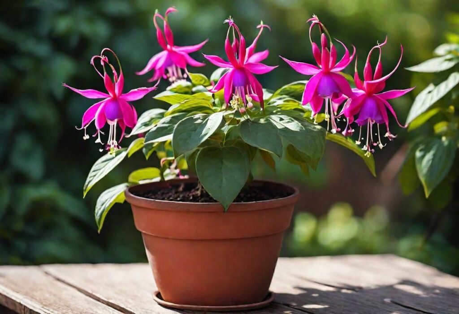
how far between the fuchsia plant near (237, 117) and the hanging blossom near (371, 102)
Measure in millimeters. approx. 111 mm
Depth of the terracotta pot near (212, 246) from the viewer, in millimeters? approx. 812 mm
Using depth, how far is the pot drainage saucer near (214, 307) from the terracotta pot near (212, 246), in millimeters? approx. 55 mm
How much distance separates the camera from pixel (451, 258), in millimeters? approx. 1150 mm
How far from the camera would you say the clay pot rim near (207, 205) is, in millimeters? approx. 801 mm
